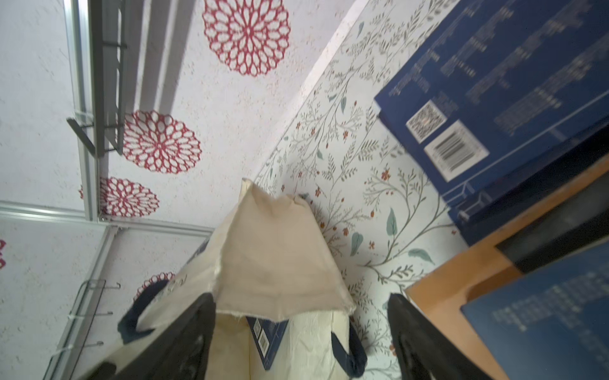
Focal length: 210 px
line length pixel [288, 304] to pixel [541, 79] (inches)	10.3
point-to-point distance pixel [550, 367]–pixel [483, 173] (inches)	4.1
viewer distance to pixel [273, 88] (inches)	21.2
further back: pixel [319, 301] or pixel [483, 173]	pixel [319, 301]
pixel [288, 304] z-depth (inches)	8.7
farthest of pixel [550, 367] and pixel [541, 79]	pixel [541, 79]
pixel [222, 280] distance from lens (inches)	8.9
